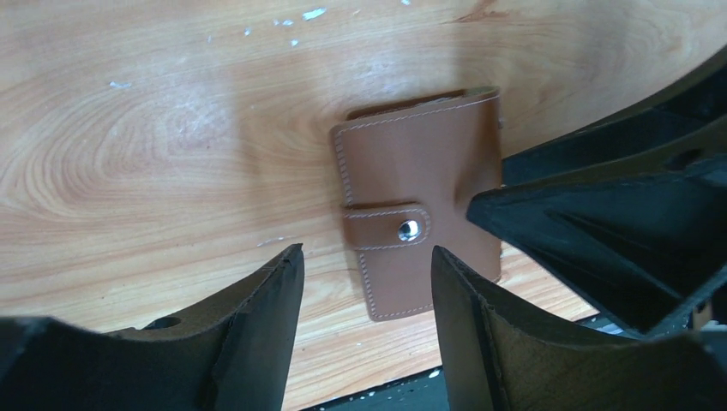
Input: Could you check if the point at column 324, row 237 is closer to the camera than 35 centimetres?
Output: yes
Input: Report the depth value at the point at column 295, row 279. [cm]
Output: 12.6 centimetres
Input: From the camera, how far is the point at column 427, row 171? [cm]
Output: 16.4 centimetres
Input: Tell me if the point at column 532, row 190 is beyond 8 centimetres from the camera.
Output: yes
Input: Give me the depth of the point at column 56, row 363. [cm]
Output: 3.5 centimetres
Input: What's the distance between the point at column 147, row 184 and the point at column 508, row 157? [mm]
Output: 167 millimetres
